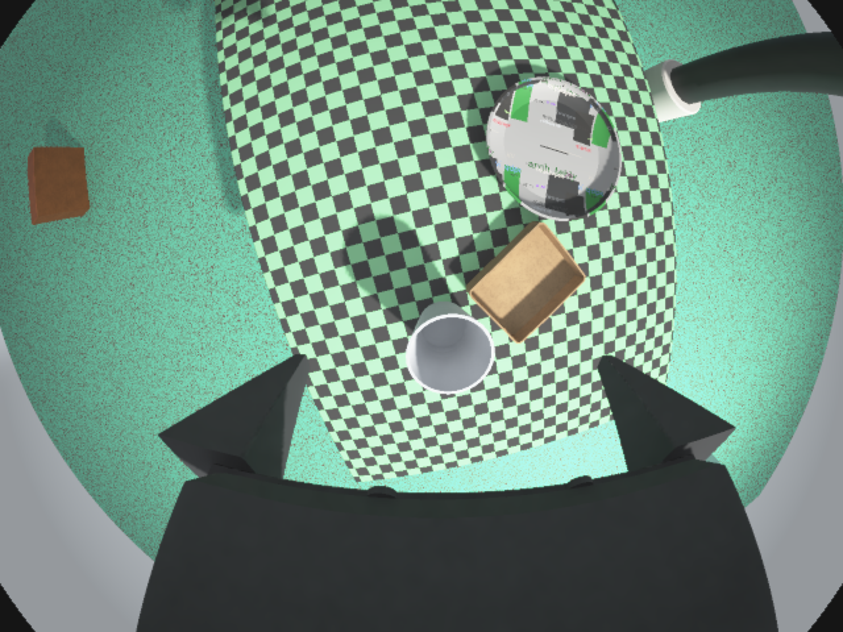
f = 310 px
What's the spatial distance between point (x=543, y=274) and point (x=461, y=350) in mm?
Roughly 135 mm

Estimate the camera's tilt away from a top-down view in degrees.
Roughly 19 degrees

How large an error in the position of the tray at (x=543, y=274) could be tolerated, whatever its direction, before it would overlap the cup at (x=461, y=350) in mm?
Roughly 15 mm

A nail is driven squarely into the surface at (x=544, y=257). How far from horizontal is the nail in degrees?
Roughly 90 degrees

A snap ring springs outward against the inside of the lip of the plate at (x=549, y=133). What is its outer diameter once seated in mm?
Roughly 167 mm

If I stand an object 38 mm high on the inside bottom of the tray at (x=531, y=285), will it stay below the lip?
No

